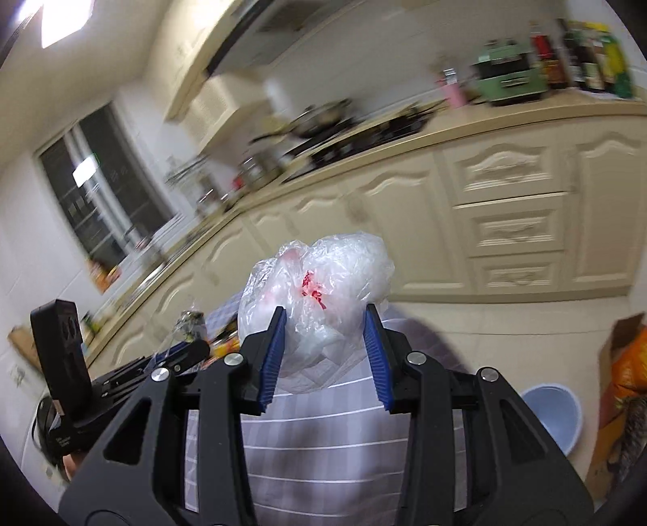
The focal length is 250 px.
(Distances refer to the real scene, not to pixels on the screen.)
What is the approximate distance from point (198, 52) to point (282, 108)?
0.717m

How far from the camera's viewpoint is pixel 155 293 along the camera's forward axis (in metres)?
1.102

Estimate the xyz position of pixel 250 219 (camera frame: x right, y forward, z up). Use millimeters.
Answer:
(-469, 1504, 191)

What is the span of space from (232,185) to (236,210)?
2.273 ft

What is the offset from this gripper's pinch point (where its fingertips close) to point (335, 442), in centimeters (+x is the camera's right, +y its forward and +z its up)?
(0.9, 6.2, -15.3)

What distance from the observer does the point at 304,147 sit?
1.121m

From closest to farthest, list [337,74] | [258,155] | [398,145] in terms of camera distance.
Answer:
[398,145] < [337,74] < [258,155]

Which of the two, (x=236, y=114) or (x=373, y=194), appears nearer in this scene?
(x=373, y=194)

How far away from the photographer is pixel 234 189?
2.054 m

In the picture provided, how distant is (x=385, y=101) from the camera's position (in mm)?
1143

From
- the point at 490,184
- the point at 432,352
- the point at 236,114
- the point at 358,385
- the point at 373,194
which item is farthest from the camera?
the point at 236,114

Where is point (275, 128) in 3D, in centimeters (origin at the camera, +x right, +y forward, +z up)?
(-35.1, 159.6, 85.6)

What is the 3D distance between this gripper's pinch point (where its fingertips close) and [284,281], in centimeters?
3.0

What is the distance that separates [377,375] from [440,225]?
2.819 ft

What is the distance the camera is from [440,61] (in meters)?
0.831

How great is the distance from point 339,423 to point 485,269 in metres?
0.883

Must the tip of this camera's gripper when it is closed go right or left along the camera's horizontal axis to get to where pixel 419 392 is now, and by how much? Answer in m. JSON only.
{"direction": "right", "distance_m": 0.028}

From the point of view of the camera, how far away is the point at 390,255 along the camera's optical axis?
1078 mm

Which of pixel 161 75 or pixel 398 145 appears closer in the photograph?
pixel 398 145

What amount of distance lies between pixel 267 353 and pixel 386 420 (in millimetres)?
180

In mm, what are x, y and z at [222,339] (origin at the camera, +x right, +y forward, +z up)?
(-191, 415, -167)

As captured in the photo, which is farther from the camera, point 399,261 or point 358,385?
point 399,261

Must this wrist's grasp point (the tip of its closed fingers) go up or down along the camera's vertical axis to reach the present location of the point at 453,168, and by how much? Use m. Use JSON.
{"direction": "up", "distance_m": 0.289}

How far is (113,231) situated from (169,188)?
1.925 ft

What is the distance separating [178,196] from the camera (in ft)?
5.687

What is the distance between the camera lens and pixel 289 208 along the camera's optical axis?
1233 millimetres

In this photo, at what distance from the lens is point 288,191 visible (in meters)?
1.156
